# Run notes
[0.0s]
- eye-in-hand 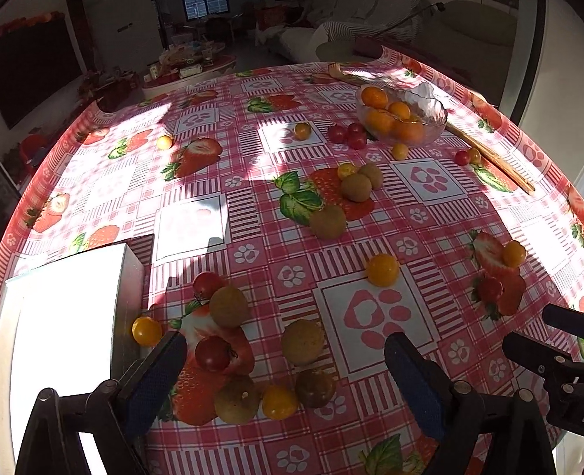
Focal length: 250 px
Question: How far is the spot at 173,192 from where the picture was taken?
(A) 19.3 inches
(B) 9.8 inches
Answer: B

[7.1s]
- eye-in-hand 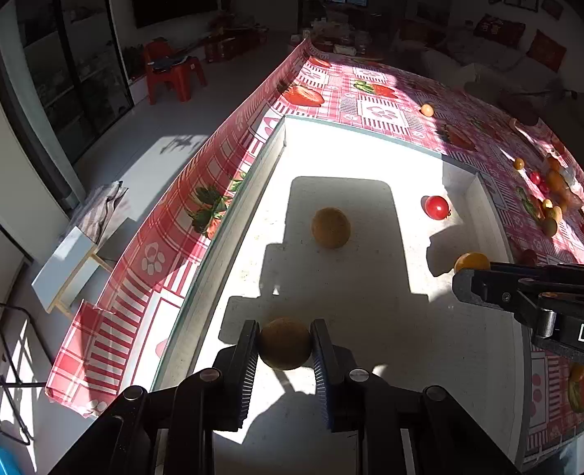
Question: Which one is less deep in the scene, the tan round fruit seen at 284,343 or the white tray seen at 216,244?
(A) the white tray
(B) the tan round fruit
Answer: B

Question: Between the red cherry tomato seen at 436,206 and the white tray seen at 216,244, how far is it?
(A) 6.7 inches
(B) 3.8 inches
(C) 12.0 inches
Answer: A

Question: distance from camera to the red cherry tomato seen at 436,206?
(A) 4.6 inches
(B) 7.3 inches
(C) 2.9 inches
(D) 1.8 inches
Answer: B

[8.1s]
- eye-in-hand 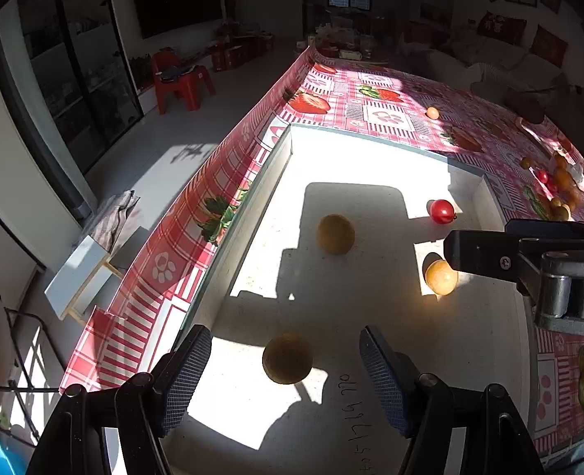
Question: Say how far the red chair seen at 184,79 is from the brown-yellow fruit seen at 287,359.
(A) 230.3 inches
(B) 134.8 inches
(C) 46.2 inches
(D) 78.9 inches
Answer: D

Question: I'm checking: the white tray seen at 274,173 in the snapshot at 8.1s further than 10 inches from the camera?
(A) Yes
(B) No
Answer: B

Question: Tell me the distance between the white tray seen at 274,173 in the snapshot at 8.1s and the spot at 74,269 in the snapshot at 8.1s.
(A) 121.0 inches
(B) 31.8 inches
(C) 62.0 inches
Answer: B

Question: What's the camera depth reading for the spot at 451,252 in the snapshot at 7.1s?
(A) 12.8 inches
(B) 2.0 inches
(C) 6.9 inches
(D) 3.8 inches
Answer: C

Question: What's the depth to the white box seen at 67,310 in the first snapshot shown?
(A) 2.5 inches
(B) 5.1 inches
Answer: B

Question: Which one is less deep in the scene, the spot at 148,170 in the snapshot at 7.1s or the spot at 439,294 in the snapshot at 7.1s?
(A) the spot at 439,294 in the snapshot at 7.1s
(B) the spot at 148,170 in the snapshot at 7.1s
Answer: A

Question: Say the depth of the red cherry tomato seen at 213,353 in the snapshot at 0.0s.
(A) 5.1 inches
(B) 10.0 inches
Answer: A

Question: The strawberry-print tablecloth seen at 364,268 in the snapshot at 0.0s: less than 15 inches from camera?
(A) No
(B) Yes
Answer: B

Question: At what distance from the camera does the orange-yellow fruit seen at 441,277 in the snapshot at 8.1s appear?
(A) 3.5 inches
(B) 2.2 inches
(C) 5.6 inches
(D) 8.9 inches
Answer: C

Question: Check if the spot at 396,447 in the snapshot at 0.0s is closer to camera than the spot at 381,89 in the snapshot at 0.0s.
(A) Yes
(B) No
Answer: A

